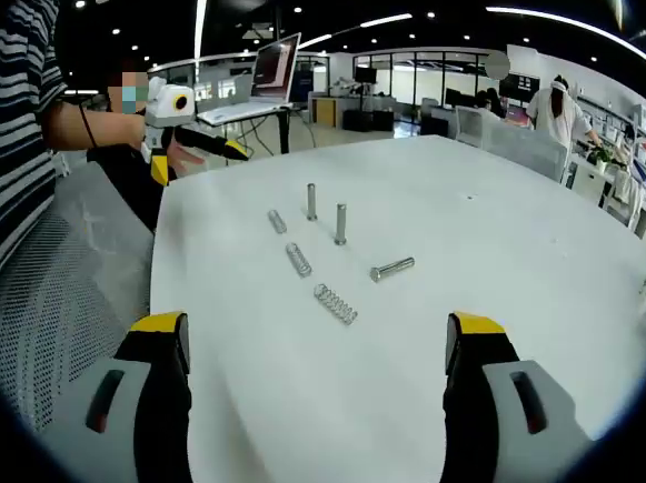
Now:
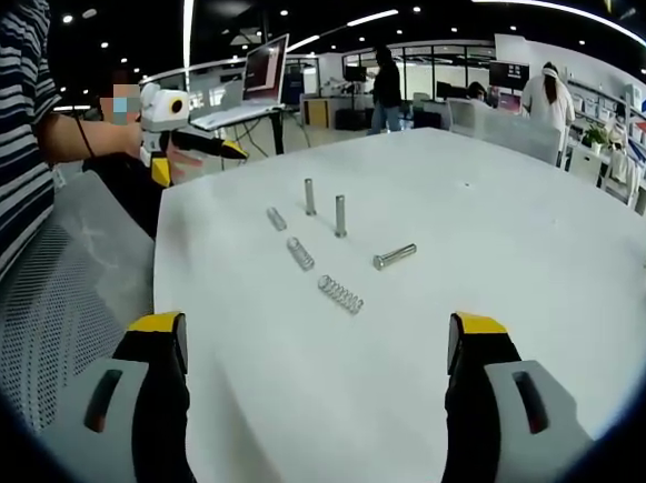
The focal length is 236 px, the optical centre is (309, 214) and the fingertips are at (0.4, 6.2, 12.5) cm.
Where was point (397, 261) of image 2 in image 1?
[394, 274]
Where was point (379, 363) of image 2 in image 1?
[372, 374]
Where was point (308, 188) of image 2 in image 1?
[310, 193]
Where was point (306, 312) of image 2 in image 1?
[301, 320]
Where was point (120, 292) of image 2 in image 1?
[119, 281]
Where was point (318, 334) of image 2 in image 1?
[312, 343]
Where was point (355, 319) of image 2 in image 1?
[349, 329]
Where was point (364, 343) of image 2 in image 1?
[357, 354]
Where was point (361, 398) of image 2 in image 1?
[353, 407]
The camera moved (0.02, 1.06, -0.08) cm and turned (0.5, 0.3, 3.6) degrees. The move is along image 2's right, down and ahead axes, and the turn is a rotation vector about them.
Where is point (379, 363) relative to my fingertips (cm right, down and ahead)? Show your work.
Match in image 1: (372, 374)
Lens distortion: too large to triangulate
Depth ≈ 15.8 cm
Right of the camera ≈ 5.7 cm
Down from the camera ≈ 12.1 cm
Offset = (right, down, depth) − fingertips = (5.7, 12.1, 15.8) − (0.4, 6.2, 12.5) = (5.3, 5.9, 3.3) cm
Would closing now pinch that exact spot? no
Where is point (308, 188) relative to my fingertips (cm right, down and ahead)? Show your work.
Match in image 1: (310, 193)
Lens distortion: small
Corrected for the turn = (310, 193) rotated by (-0.5, -0.3, -3.6) degrees = (308, 195)
Shift in y = 195 − 188 = 7 px, too small to triangulate
Depth ≈ 35.6 cm
Right of the camera ≈ -0.1 cm
Down from the camera ≈ -4.1 cm
Offset = (right, down, depth) − fingertips = (-0.1, -4.1, 35.6) − (0.4, 6.2, 12.5) = (-0.5, -10.3, 23.1) cm
Would closing now pinch that exact spot? no
